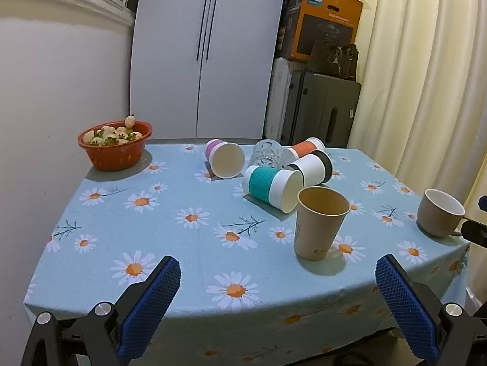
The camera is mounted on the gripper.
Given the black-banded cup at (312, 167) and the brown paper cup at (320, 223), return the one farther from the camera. The black-banded cup is deeper.
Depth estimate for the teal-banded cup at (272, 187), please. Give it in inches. Around 16 in.
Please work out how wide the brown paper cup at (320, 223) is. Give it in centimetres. Best guess: 6 cm.
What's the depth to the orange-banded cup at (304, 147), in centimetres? Estimated at 57 cm.
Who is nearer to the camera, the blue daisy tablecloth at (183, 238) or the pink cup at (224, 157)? That's the blue daisy tablecloth.
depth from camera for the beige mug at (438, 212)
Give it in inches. I'd estimate 15 in.
